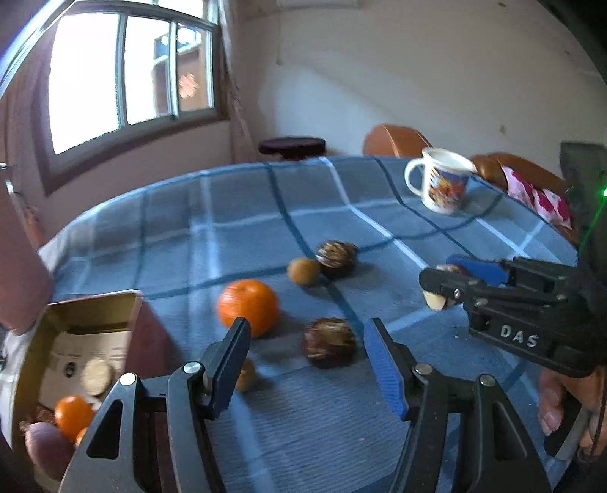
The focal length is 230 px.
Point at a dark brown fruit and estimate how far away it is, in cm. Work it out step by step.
Position in the image: (329, 342)
Edges: (302, 342), (356, 342)
Apparent size = 356 - 302 = 54 px
Actual size ~ 3.6 cm
Distance = focal length * actual size / apparent size = 230 * 3.6 / 54 = 15.3 cm
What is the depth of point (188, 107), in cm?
148.9
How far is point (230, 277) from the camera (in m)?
0.22
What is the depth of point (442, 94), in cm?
165.3
